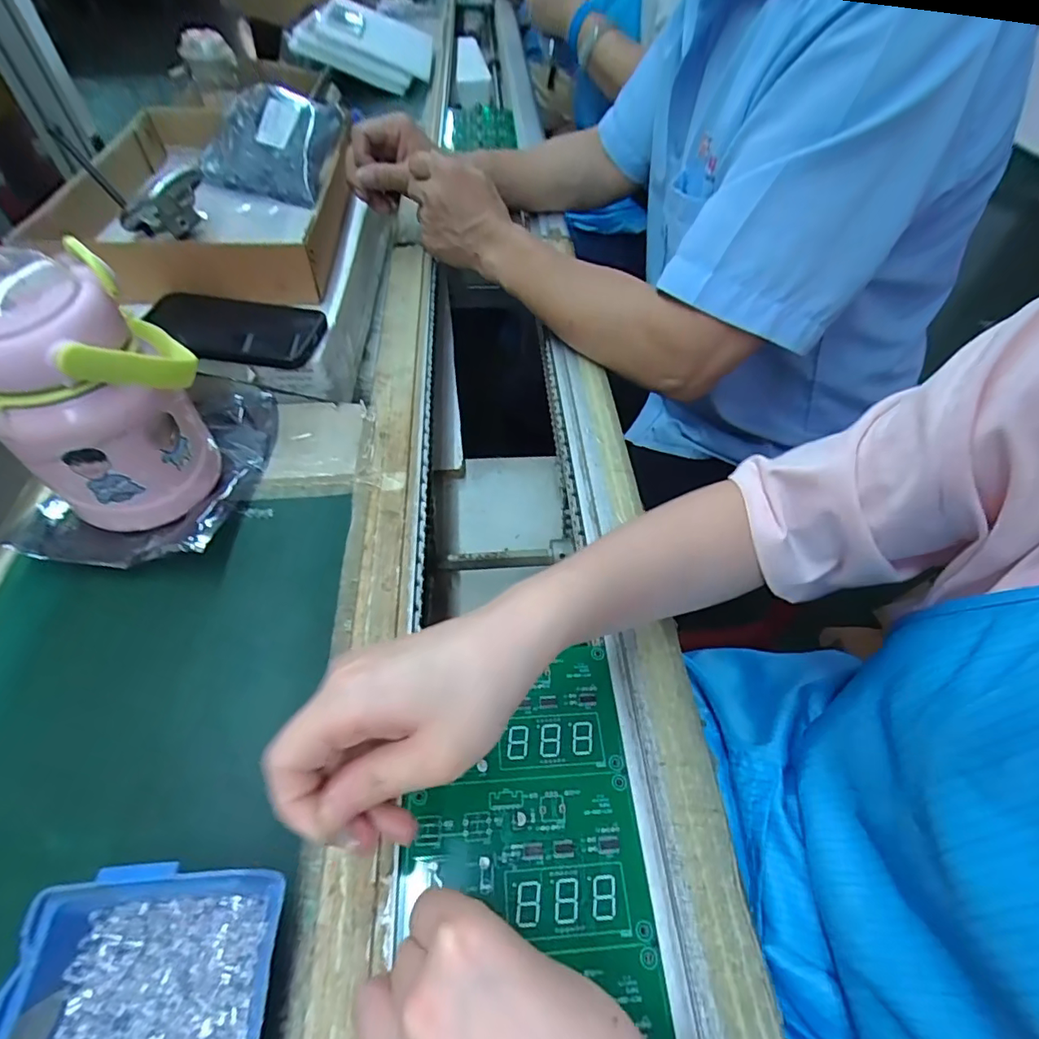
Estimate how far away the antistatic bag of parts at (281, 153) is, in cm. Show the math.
Edge pixels: (202, 153), (319, 194)
True span across the line of sight ~ 14.5 cm
Apparent span = sqrt((319 - 202)**2 + (194 - 153)**2) = 124 px
Focal length ~ 530 px
Distance from the camera = focal length * true span / apparent span = 530 * 14.5 / 124 = 62.0 cm
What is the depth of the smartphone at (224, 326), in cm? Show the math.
Edge pixels: (143, 318), (321, 340)
True span across the line of sight ~ 15.4 cm
Apparent span = sqrt((321 - 143)**2 + (340 - 318)**2) = 179 px
Distance from the camera = focal length * true span / apparent span = 530 * 15.4 / 179 = 45.6 cm
